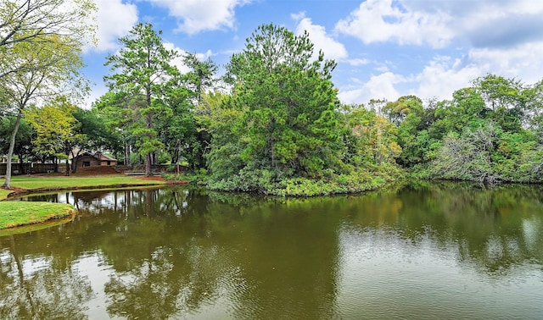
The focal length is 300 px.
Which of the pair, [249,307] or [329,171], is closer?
[249,307]

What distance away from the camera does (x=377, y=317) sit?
4.82 m

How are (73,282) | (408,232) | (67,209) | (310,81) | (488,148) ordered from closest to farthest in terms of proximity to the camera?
(73,282)
(408,232)
(67,209)
(310,81)
(488,148)

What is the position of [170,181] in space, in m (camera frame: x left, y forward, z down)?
(9.86, 29.11, 2.10)

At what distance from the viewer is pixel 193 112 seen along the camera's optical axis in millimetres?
32969

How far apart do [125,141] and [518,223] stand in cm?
4287

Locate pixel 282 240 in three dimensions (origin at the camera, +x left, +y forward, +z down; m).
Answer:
(-0.32, 9.09, 2.46)

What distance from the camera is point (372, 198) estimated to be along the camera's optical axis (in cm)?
1841

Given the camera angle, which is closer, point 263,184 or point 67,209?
point 67,209

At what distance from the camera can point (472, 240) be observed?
895 cm

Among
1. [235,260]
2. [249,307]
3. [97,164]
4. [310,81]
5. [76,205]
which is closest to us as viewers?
[249,307]

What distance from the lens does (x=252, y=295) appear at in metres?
5.58

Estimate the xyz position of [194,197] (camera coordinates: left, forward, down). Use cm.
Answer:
(506, 1972, 249)

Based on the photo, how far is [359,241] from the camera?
29.6 ft

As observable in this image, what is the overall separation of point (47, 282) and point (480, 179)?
30.2 m

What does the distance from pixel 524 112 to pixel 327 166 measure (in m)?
23.5

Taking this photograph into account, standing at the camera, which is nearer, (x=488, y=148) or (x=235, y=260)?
(x=235, y=260)

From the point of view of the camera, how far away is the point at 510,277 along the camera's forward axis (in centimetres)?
630

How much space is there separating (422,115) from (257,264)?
137 feet

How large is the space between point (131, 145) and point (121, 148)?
176cm

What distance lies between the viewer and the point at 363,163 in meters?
28.8

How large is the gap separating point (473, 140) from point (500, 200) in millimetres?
13155

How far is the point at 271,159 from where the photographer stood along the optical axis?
23.2 metres
